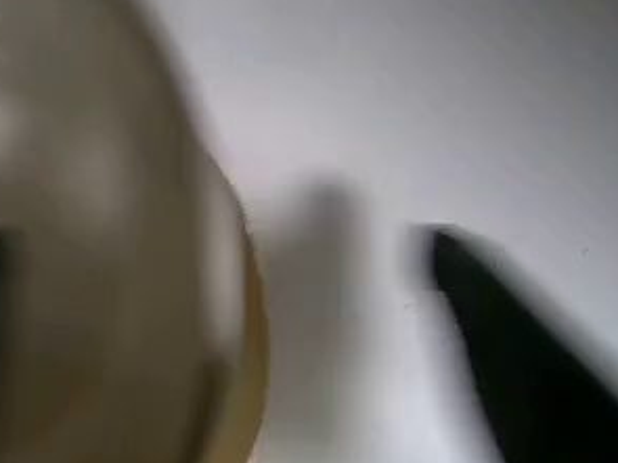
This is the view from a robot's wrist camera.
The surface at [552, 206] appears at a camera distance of 6.2 in.
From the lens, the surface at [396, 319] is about 6.1 in away.
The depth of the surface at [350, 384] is 6.1 in.
